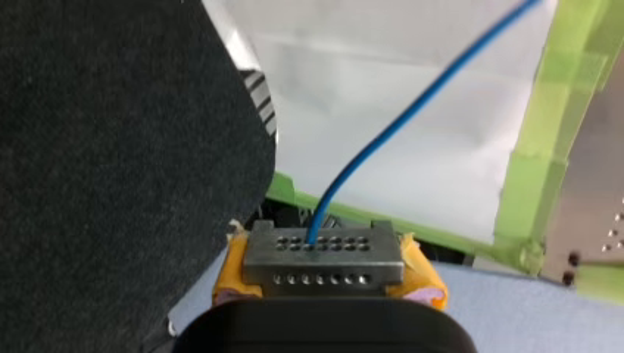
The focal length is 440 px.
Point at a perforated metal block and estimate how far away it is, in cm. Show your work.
Position in the image: (345, 266)
Endpoints: (245, 258), (401, 258)
Size in pixels = 401 - 245 = 156 px
Actual size ~ 4.0 cm
Depth = focal length * actual size / size in pixels = 440 * 4.0 / 156 = 11.3 cm
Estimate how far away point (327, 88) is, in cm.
44.3
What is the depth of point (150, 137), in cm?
41.4
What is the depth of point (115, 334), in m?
0.419
